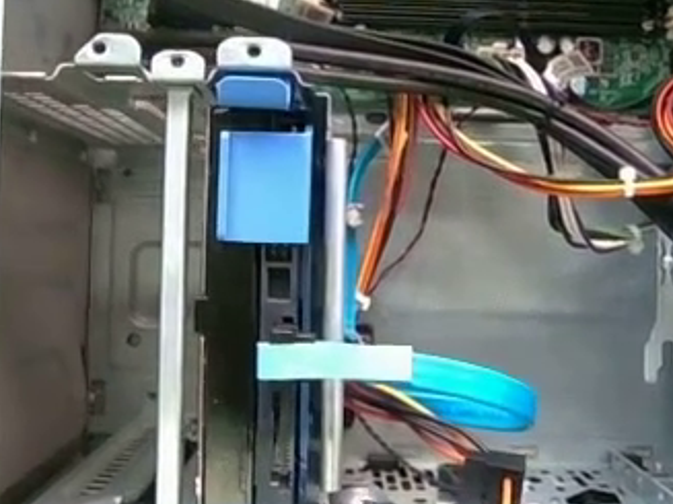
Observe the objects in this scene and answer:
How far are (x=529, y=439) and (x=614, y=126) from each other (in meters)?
0.138

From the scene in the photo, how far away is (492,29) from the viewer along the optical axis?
324 millimetres

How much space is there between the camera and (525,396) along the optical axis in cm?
19.5

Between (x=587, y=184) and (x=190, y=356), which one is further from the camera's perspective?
(x=587, y=184)

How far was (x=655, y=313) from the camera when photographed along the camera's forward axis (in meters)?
0.292

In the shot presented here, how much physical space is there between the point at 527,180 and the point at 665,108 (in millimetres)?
84

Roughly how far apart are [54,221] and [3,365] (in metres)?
0.070

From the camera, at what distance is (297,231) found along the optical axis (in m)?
0.192

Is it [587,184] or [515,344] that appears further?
[515,344]

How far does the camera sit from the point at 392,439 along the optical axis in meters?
0.345

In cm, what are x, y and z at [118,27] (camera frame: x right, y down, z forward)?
(-8.5, -8.8, 31.9)

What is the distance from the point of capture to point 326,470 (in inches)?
8.04

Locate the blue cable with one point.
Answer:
[441,385]

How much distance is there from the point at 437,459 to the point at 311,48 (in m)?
0.180

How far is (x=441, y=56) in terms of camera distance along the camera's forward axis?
0.887ft

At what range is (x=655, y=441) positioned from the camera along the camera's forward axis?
13.75 inches

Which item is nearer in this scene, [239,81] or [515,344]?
[239,81]

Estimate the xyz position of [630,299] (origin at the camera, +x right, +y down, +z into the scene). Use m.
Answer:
(0.129, 0.021, 0.350)

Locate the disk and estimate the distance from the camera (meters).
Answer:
(248,373), 0.196 meters
